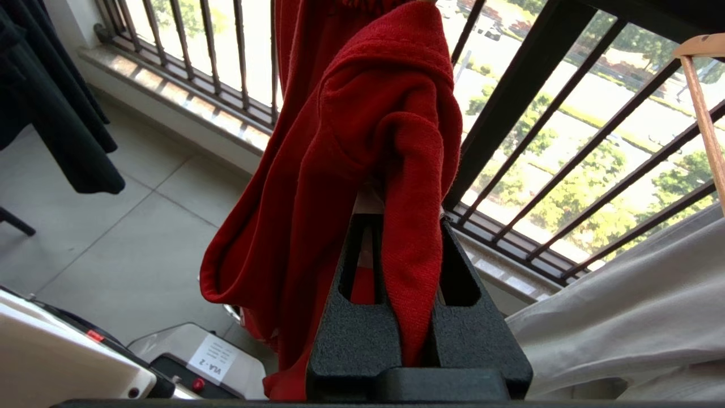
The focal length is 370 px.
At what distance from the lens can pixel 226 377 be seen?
91.2cm

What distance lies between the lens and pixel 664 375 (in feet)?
1.64

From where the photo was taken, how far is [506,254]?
1.22 m

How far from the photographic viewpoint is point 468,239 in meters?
1.22

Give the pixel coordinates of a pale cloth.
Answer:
(634, 306)

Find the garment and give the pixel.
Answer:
(362, 141)
